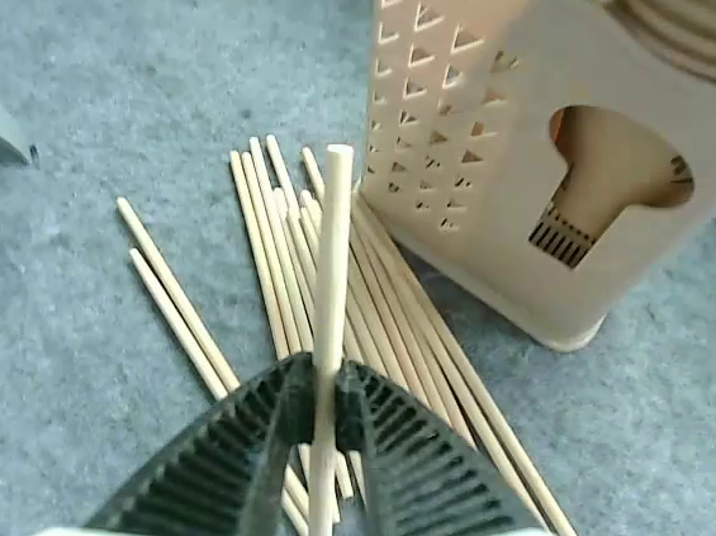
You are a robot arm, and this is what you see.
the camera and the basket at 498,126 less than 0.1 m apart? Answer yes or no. No.
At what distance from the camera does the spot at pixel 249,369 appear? Approximately 0.264 m.
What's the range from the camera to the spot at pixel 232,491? Approximately 0.088 m.
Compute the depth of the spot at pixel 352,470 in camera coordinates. Approximately 0.242 m.
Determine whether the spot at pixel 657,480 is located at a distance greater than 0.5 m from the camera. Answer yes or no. No.
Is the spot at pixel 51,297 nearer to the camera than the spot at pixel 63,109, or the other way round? The spot at pixel 51,297.
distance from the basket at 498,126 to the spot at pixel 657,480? Approximately 0.172 m.
